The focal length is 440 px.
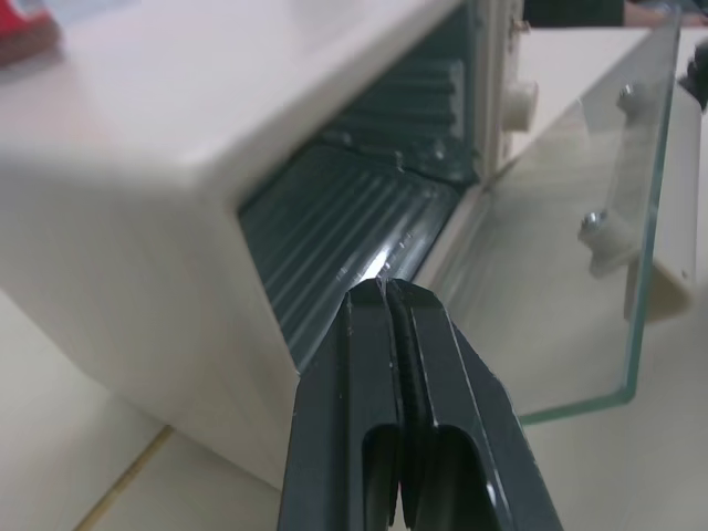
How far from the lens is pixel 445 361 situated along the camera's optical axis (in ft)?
0.213

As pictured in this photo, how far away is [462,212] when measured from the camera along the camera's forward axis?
292 millimetres

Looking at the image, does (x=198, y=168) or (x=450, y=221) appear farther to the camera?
(x=450, y=221)

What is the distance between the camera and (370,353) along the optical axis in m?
0.065

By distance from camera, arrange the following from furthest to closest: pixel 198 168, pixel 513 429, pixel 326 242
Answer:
pixel 326 242 > pixel 198 168 > pixel 513 429

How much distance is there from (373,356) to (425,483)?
1.9 centimetres

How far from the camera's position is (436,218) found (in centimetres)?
29.0

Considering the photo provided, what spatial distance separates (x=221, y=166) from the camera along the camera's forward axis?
84 mm

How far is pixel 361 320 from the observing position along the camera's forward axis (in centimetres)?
7.1

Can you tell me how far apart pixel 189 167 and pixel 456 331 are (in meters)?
0.057

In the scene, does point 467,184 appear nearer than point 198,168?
No

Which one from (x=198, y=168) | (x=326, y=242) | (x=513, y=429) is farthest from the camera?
(x=326, y=242)

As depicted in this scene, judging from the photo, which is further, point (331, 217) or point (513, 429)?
point (331, 217)

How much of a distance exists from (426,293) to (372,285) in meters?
0.010

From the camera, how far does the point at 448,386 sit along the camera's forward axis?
62mm

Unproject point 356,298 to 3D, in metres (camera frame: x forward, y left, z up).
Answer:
(0.077, 0.000, -0.005)

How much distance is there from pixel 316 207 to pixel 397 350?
0.256 metres

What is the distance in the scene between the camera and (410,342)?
69 mm

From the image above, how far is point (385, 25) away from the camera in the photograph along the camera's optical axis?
0.446 feet

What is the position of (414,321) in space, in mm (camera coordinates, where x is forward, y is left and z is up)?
(72, -10, -9)

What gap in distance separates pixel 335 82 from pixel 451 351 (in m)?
0.078

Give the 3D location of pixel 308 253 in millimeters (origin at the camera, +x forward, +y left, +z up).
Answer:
(282, 30, 9)
